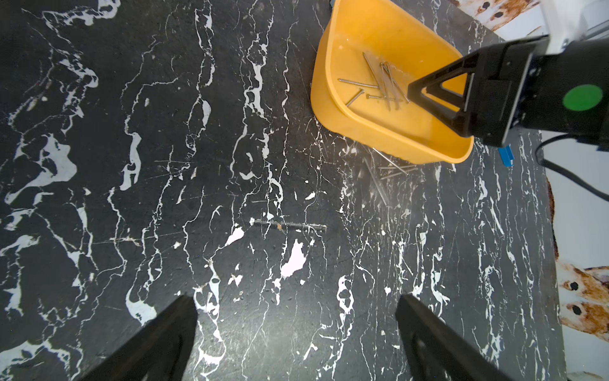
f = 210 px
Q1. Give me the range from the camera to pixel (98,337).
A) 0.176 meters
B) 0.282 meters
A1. A)

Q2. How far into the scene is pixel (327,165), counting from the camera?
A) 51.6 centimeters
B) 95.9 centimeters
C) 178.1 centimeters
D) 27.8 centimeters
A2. D)

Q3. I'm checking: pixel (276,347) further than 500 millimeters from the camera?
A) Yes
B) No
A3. B)

